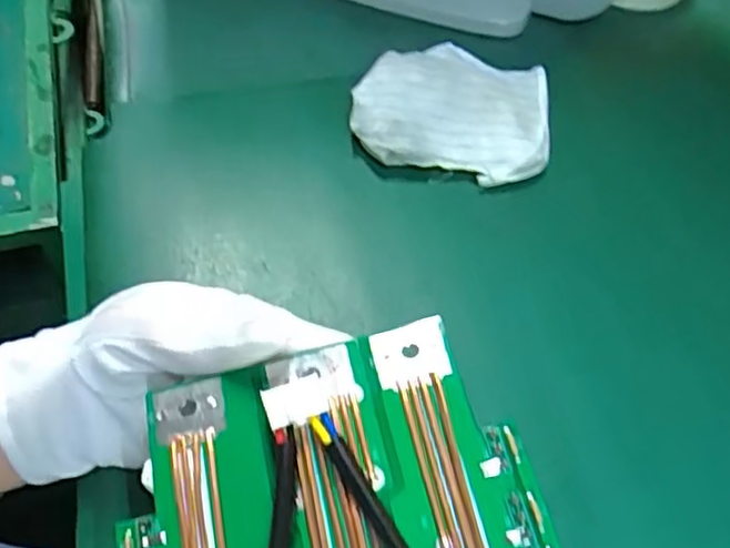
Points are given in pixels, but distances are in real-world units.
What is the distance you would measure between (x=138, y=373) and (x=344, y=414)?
85 mm

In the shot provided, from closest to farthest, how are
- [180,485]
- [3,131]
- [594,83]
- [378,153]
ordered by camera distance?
[180,485]
[378,153]
[594,83]
[3,131]

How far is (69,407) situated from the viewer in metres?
0.288

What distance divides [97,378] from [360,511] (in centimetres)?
12.0

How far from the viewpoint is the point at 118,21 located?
19.44 inches

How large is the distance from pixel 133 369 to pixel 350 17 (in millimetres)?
336

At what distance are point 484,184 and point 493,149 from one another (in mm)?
23

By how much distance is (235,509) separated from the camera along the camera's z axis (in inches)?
9.20

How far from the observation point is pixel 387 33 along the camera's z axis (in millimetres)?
497

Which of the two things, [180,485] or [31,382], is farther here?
[31,382]

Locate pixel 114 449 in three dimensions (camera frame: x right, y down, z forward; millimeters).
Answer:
(-108, 76, 301)

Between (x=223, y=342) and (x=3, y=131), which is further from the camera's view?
(x=3, y=131)

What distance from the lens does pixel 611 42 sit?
0.514m

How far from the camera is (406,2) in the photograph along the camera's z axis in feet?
1.724

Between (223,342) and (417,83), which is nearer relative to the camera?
(223,342)

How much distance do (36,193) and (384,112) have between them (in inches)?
12.05

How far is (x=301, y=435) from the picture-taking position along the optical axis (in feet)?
0.778

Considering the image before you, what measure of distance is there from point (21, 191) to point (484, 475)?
1.548 ft

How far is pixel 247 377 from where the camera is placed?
26.0 cm

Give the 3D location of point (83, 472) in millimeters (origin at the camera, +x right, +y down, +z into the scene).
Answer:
(-128, 90, 316)

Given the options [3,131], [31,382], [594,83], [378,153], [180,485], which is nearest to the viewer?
[180,485]

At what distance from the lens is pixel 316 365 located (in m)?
0.256

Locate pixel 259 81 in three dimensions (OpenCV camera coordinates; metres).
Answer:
(-0.073, -0.132, 0.477)
